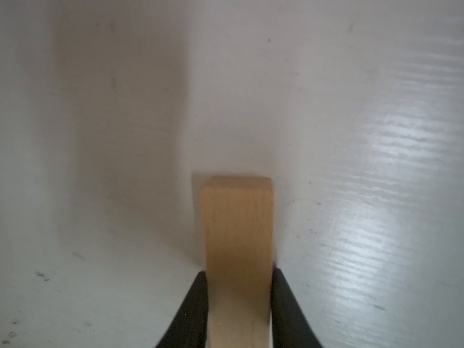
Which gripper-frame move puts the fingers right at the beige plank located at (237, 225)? 0.1cm right, 3.7cm up, 0.4cm back
